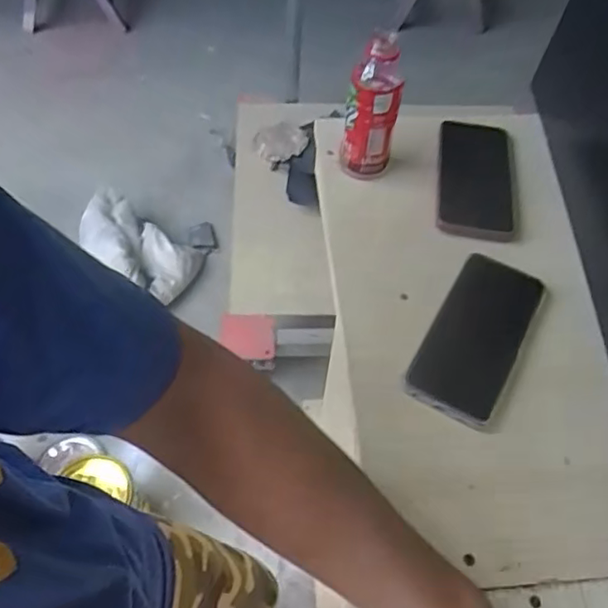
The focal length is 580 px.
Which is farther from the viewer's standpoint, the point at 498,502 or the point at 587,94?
the point at 587,94

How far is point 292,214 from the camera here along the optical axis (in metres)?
1.406

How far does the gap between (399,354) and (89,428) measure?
27.1cm

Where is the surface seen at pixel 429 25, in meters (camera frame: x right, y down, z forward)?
(0.495, -1.101, 2.262)

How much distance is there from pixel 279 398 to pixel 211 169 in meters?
1.388

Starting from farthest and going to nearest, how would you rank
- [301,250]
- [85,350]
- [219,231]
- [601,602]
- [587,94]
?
[219,231]
[301,250]
[587,94]
[601,602]
[85,350]

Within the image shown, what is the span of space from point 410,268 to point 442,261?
0.032 m

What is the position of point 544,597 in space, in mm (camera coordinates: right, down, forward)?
(163, 198, 391)

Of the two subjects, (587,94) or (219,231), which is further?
(219,231)

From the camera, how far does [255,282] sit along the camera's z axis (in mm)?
1552

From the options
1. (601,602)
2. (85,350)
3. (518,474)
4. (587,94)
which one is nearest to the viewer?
(85,350)

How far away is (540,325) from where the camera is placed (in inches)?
20.28

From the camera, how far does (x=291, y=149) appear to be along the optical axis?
60.43 inches

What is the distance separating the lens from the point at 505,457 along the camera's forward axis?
449 millimetres

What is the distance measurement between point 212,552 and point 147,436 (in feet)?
1.226

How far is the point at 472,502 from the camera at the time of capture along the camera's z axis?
427 millimetres

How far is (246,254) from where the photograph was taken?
61.77 inches

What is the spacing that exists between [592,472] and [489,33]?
6.553ft

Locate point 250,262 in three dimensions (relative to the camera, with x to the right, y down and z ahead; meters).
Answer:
(-0.146, -0.114, 1.569)

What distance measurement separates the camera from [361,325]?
1.676ft

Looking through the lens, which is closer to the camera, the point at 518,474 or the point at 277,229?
the point at 518,474

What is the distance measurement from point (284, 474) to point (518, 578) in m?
0.208

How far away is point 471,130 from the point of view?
2.240 ft
